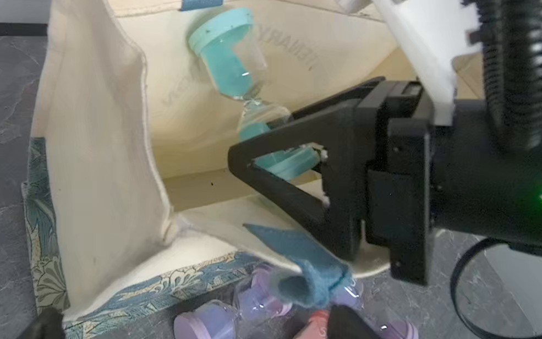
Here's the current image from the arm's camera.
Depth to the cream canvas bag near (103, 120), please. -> The distance from the camera to the cream canvas bag near (103, 120) is 14.4 cm.
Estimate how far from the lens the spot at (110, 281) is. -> The camera sees the spot at (110, 281) at a depth of 14.7 cm.
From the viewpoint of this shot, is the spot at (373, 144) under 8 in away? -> yep
